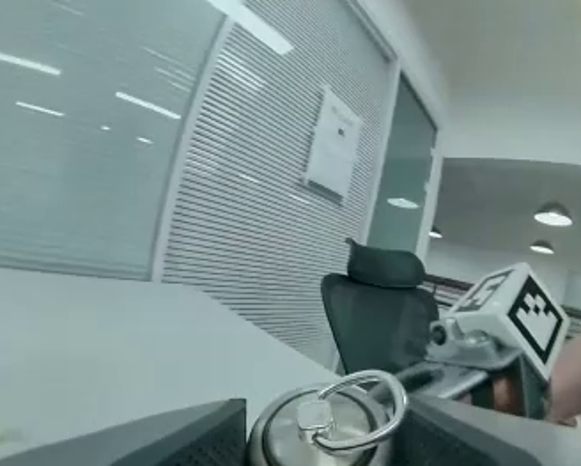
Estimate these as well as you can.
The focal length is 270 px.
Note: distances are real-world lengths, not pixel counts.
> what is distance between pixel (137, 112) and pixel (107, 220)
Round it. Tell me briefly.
~32 centimetres
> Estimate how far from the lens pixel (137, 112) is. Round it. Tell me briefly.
Close to 72 centimetres.
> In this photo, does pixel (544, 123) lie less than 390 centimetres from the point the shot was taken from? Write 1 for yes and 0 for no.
1
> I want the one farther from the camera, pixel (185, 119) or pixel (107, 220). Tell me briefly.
The more distant is pixel (185, 119).
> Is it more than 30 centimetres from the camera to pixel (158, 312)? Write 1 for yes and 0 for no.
1
